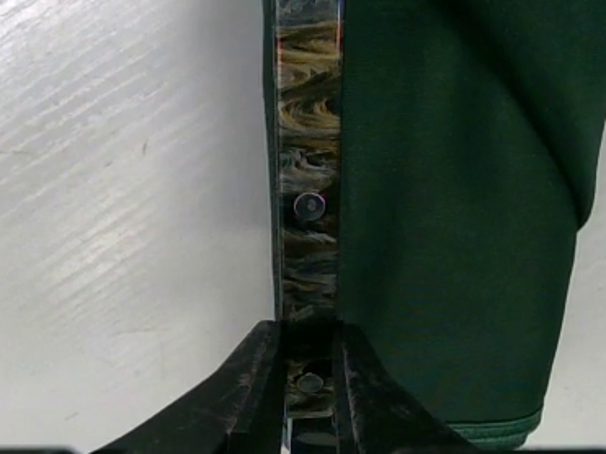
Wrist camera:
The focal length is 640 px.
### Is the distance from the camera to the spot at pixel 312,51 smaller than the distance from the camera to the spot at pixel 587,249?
Yes

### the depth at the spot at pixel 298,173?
118mm

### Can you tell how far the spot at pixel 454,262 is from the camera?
163mm

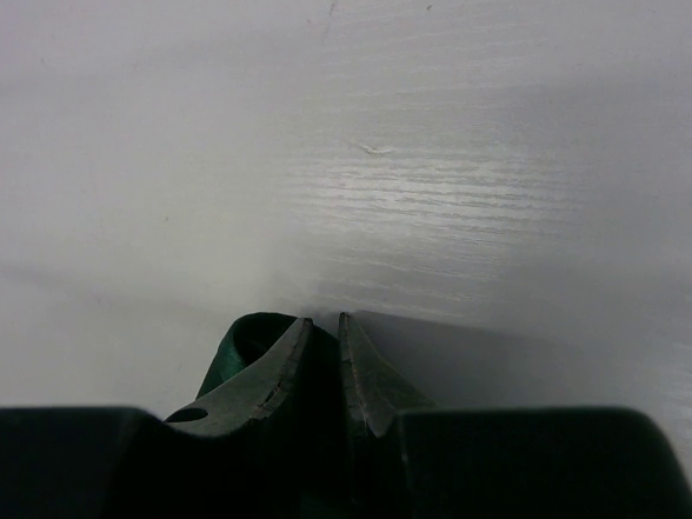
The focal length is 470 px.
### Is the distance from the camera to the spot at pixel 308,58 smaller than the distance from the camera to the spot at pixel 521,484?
No

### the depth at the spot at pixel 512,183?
117mm

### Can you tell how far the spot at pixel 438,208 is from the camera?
127mm

